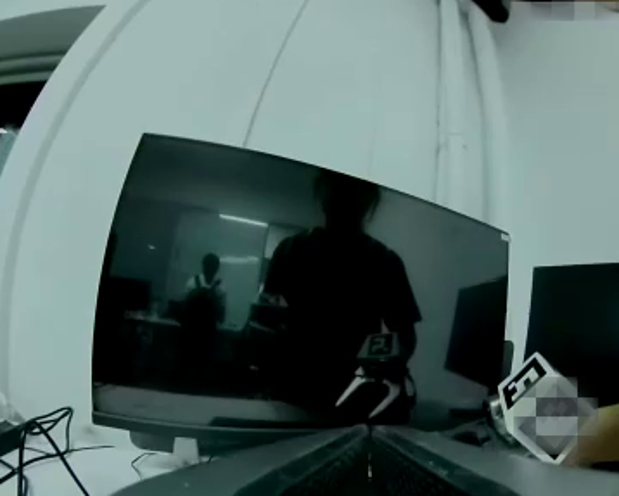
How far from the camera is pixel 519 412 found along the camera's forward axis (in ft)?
0.486

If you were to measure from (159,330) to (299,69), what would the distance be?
28.43 inches

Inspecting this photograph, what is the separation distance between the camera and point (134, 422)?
0.250 meters

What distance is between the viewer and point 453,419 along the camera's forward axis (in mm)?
315

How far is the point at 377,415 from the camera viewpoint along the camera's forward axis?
0.298m

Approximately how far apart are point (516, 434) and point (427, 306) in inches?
8.70

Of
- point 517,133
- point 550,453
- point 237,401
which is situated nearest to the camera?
point 550,453

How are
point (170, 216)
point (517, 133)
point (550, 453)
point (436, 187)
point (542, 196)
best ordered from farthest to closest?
point (517, 133) > point (542, 196) > point (436, 187) > point (170, 216) > point (550, 453)

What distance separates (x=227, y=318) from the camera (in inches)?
11.73

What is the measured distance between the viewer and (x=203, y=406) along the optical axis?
27.0 cm

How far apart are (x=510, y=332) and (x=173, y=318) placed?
0.833 meters

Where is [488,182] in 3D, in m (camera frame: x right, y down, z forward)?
(0.573, -0.243, 0.743)

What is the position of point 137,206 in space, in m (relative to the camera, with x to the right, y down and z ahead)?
(-0.209, -0.056, 0.307)

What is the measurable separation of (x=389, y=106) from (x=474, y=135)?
1.129 ft

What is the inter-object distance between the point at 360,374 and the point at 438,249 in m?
0.221

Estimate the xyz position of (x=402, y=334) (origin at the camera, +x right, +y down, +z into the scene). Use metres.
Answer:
(0.127, 0.118, 0.330)

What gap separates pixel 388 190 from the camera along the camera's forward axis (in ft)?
1.219

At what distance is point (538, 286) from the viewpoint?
45.5 centimetres

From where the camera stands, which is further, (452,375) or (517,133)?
(517,133)

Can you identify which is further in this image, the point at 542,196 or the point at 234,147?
the point at 542,196

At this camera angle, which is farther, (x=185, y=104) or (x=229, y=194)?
(x=185, y=104)

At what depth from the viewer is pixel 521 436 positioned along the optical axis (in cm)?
13.3

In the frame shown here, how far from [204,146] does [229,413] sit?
0.332 m
